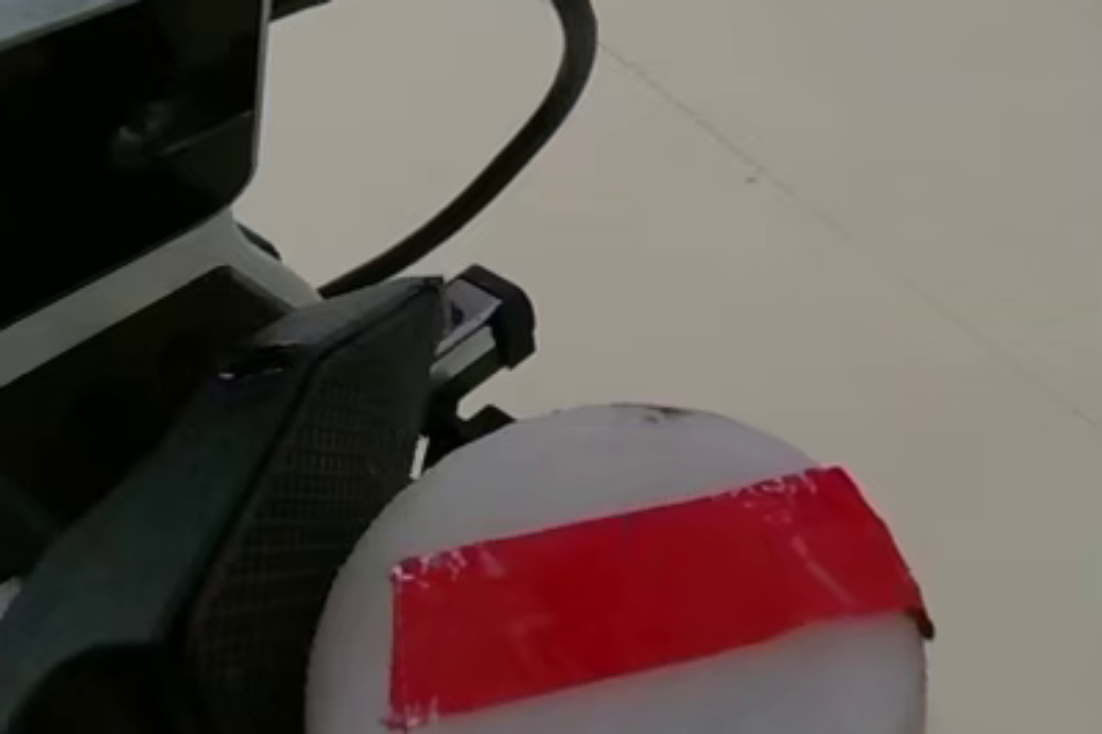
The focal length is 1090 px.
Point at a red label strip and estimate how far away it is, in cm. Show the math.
Pixel: (544, 610)
Endpoints: (393, 637), (894, 548)
Size in the image = √((894 − 393)² + (637 − 548)²) = 509 px
Physical size ≈ 3.5 cm
Depth = focal length × physical size / size in the image = 1090 × 3.5 / 509 = 7.5 cm
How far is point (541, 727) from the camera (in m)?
0.065
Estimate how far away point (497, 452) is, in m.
0.082
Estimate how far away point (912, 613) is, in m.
0.075
